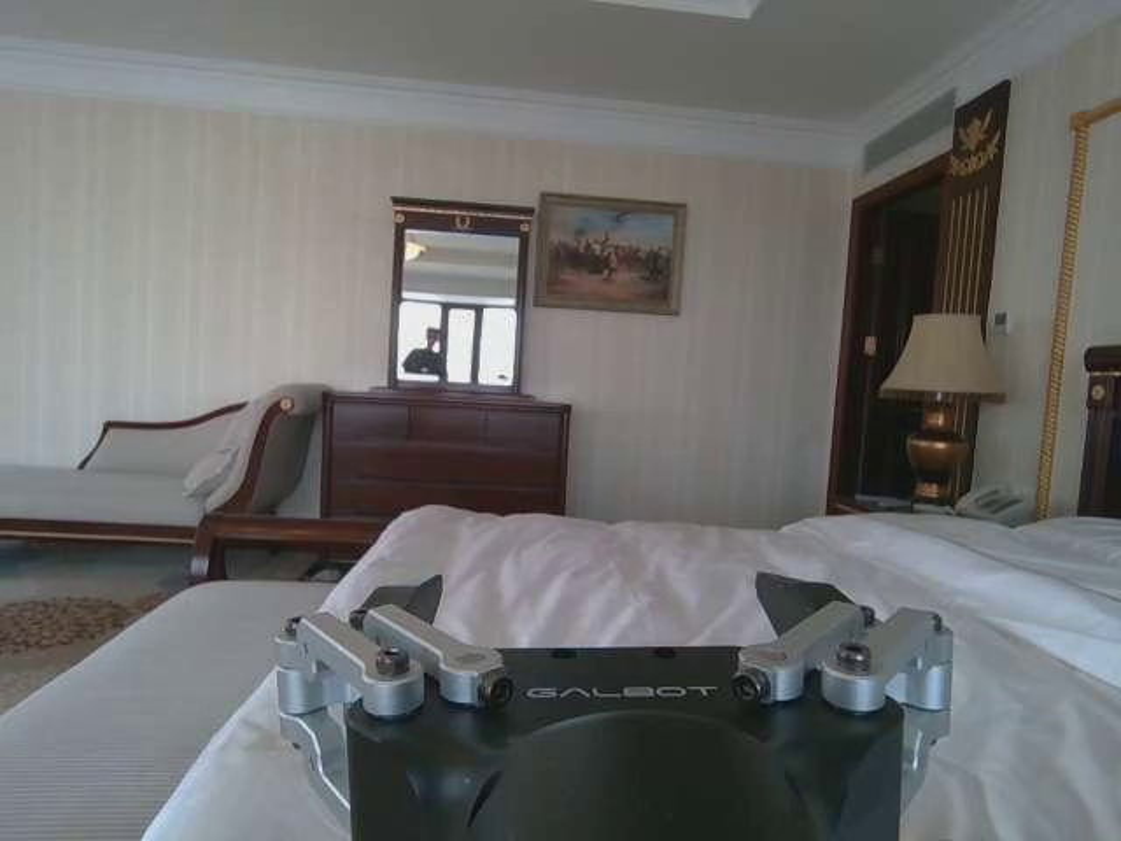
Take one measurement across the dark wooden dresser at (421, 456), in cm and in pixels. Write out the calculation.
True size ≈ 115.0 cm
Edges: (322, 452), (567, 463)
Apparent size = √((567 - 322)² + (463 - 452)²) = 245 px
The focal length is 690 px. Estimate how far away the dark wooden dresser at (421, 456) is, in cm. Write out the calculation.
Depth = focal length × true size / apparent size = 690 × 115.0 / 245 = 323.9 cm
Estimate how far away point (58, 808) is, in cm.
80.6
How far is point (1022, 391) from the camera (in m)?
2.540
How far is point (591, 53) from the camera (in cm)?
315.7
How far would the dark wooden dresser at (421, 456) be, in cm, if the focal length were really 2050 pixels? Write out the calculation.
Depth = focal length × true size / apparent size = 2050 × 115.0 / 245 = 962.2 cm
